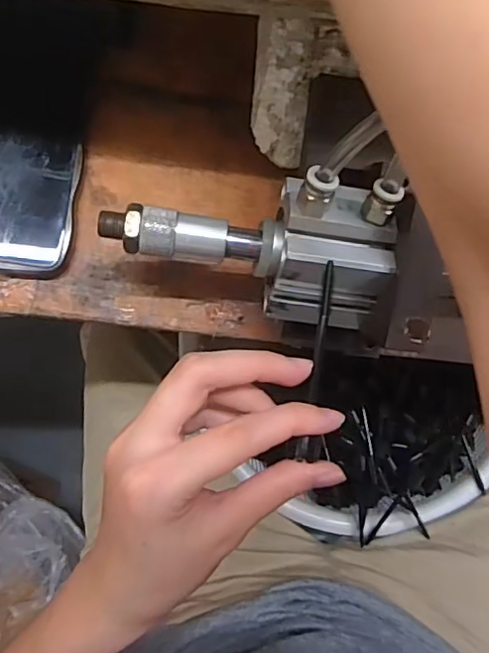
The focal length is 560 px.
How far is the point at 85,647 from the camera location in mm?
243

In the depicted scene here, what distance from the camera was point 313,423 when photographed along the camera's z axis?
8.89 inches

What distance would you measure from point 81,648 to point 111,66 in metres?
0.314

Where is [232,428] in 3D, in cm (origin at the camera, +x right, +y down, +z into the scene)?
(-0.5, 4.0, 21.8)

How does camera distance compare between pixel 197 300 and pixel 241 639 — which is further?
pixel 241 639

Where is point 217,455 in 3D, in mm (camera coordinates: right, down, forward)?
(-10, 50, 215)

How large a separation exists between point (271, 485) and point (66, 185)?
0.674 ft

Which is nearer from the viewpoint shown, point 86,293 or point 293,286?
point 293,286

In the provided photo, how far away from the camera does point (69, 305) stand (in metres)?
0.326

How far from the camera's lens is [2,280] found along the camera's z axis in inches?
12.74

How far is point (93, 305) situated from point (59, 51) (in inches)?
5.90

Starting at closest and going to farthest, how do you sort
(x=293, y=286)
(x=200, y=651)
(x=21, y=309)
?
1. (x=293, y=286)
2. (x=21, y=309)
3. (x=200, y=651)

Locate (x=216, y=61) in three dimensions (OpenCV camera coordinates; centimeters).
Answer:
(-1.7, -16.3, 34.4)

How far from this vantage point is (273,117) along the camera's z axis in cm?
31.7

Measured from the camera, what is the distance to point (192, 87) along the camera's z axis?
346 mm

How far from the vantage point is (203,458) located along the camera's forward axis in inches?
8.45

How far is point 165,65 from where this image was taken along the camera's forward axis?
13.55 inches

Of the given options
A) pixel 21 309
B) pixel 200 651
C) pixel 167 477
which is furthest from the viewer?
pixel 200 651

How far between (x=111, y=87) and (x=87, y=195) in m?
0.069

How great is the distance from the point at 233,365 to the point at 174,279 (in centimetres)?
12.4

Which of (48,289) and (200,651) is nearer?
(48,289)

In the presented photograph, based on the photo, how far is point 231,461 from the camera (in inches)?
8.47
